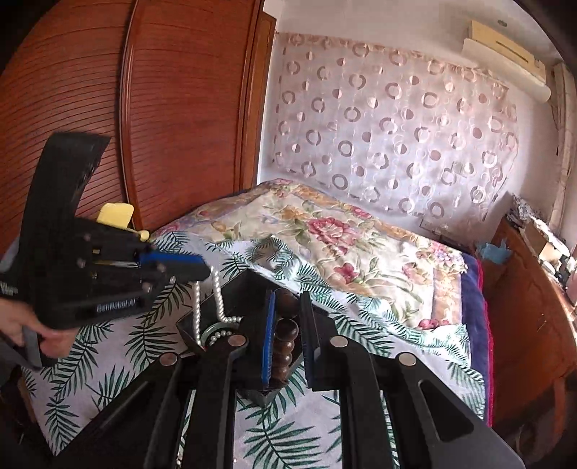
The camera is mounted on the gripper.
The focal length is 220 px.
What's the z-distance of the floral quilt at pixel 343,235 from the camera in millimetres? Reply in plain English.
Estimated at 1083 mm.
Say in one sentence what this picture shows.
A black gripper is held over a dark open box with a string of white beads, resting on patterned cloth in a bedroom.
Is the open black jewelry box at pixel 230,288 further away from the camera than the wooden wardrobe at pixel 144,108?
No
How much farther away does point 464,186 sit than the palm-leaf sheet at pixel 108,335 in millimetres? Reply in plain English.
Estimated 1149 mm.
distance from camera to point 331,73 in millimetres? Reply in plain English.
1507 mm.
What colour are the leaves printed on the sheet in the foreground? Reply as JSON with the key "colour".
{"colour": "green"}
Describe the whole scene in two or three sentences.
The view is of a bedroom with patterned covers spread out, a tall wooden panelled unit on the left and wooden furniture on the right. A pale curtain with a circle pattern hangs at the back, and an air conditioner is mounted high on the wall. In the foreground, a hand and black gripper equipment are close to a dark box holding beaded items.
